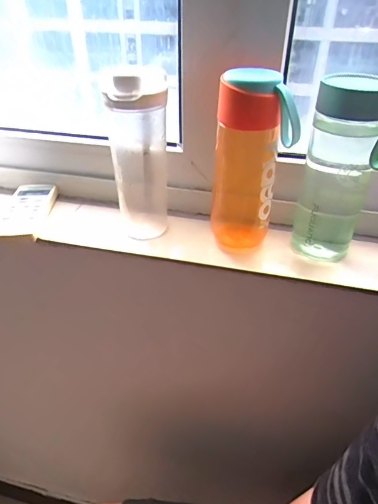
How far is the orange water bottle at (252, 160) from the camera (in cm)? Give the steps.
Endpoints: (262, 67), (251, 252)
Actual size ≈ 20.5 cm
Size in the image = sqrt((262 - 251)^2 + (252 - 67)^2) = 185 px
Focal length ≈ 380 px
Depth = focal length * actual size / size in the image = 380 * 20.5 / 185 = 42.1 cm
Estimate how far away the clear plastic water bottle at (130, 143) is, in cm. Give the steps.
Endpoints: (133, 66), (133, 238)
Actual size ≈ 20.3 cm
Size in the image = 238 - 66 = 172 px
Depth = focal length * actual size / size in the image = 380 * 20.3 / 172 = 44.8 cm
